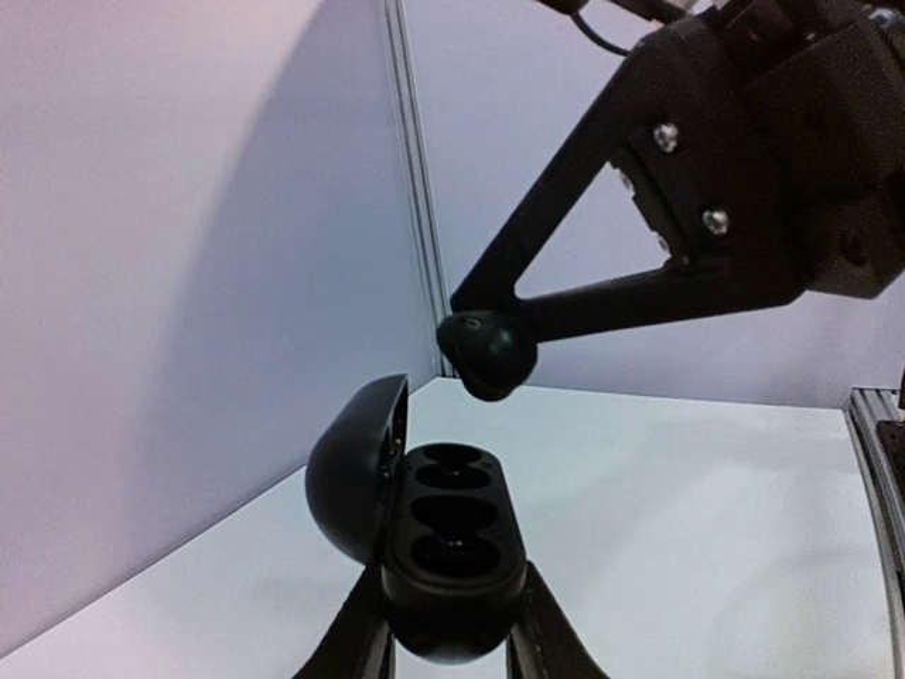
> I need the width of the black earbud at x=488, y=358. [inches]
Around 0.7 inches.
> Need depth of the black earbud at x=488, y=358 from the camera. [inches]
Around 4.1 inches.
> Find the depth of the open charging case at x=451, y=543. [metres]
Around 0.076 metres.
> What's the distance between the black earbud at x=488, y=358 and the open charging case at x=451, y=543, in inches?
Around 1.6 inches.
